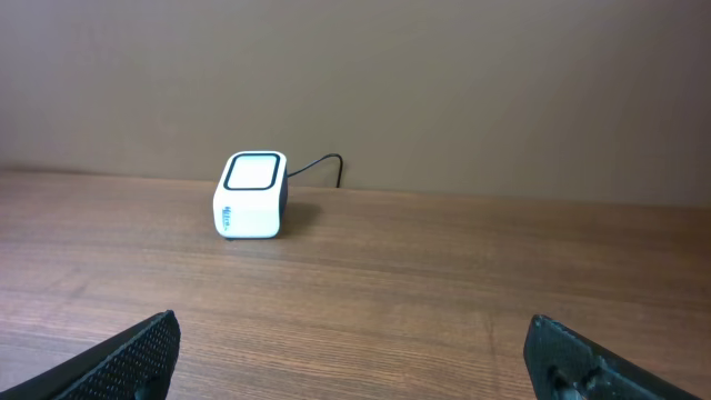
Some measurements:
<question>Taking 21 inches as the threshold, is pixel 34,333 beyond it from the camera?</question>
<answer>No</answer>
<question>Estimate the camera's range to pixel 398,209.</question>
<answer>Roughly 570 millimetres</answer>
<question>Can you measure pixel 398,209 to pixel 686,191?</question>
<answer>Roughly 450 millimetres</answer>
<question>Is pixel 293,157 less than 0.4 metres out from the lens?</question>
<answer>No</answer>
